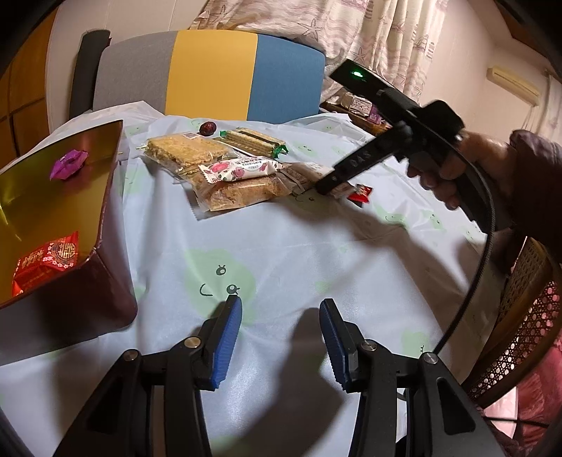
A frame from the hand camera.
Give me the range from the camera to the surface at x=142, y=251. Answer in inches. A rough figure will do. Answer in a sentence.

Relative to the camera, the surface at x=142, y=251 sits at a depth of 5 inches.

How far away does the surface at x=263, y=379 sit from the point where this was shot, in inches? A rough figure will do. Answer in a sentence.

Looking through the camera, the surface at x=263, y=379 is about 4 inches away.

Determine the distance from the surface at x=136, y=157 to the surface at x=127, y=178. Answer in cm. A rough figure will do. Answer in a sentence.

The vector from the surface at x=136, y=157 to the surface at x=127, y=178 has a length of 6 centimeters.

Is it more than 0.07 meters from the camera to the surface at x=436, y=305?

Yep

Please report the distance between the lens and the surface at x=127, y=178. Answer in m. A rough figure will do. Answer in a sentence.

The distance from the camera to the surface at x=127, y=178 is 0.19 meters.

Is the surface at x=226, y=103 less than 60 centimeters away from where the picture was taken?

Nope

